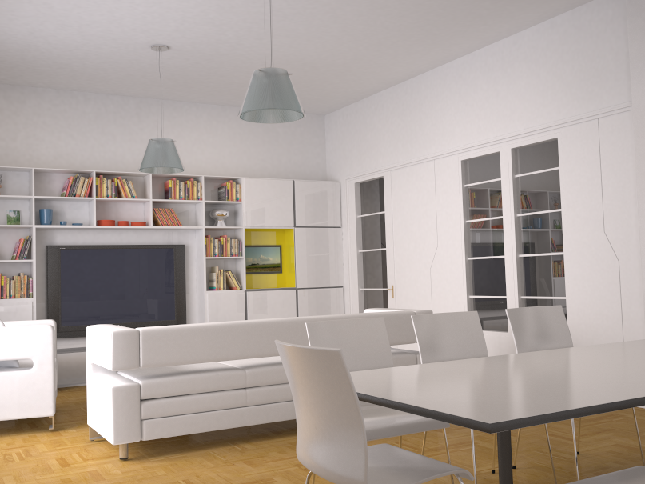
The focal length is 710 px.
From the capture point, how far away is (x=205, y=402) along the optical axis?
486cm

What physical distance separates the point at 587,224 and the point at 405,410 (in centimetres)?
446

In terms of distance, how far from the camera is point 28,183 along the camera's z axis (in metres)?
8.23

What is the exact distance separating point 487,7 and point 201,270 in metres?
4.74

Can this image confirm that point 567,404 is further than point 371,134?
No

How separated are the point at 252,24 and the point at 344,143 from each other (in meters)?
3.52

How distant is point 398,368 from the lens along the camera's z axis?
328 cm

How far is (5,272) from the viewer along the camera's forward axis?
8058 millimetres

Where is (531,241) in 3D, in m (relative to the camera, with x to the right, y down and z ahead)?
(2.04, -0.01, 6.90)

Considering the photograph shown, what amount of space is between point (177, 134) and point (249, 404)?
5.11 meters

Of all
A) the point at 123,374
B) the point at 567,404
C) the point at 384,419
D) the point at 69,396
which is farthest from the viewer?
the point at 69,396

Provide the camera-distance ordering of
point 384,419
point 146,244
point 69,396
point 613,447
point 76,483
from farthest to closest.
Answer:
point 146,244
point 69,396
point 613,447
point 76,483
point 384,419

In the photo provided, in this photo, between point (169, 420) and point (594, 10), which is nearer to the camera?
point (169, 420)

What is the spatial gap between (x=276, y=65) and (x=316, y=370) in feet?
19.6

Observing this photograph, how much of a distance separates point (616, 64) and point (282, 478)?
4385 millimetres

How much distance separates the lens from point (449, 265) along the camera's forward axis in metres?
7.92

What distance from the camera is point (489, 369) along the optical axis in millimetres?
3154

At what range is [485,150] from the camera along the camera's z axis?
740cm

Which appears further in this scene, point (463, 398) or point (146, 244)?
point (146, 244)

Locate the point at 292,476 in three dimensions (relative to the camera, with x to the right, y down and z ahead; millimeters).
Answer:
(-177, 1365, 4149)

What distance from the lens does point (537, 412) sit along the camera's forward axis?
217cm

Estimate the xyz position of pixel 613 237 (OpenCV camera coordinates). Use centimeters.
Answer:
(248, -4, 604)

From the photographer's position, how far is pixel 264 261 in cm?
964
